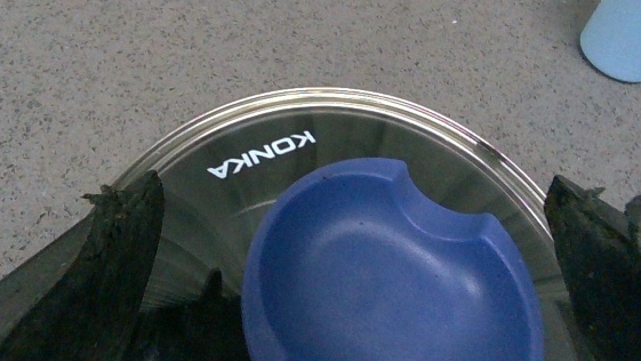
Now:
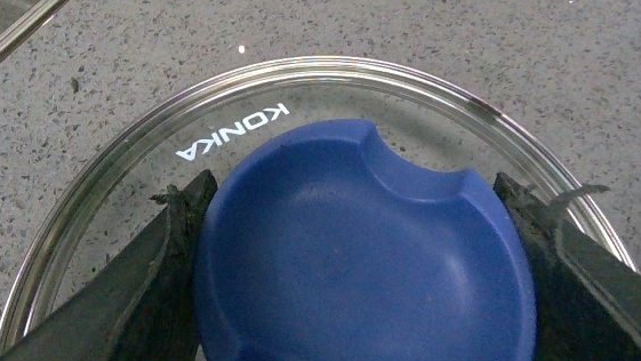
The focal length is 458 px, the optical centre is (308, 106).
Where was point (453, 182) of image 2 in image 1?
on the gripper
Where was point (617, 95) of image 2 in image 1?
[126, 89]
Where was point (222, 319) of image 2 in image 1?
on the gripper
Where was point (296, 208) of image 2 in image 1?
moved
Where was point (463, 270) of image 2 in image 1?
moved
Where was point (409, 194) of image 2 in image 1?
moved
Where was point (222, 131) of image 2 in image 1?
moved
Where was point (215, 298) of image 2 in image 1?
on the gripper
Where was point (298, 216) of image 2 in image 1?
moved
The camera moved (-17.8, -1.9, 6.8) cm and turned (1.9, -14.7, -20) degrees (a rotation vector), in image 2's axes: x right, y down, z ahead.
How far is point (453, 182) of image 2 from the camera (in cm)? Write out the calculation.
In image 1: it moves with the camera, so can't triangulate
Depth ≈ 8.8 cm
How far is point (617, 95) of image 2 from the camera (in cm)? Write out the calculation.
In image 1: (126, 89)
Lens distortion: small
Without the rotation = (126, 89) rotated by (-1.9, 14.7, 20) degrees = (263, 67)
Disparity in x = 263 - 617 = -354 px
Pixels from centre = 263 - 308 = -45 px
Depth = (focal length × move right - pixels from centre × move ahead) / disparity = (458 × (-17.8) - (-45) × 6.8) / (-354) = (-8152.4 - (-306)) / (-354) = -7846.4 / (-354) = 22.2 cm
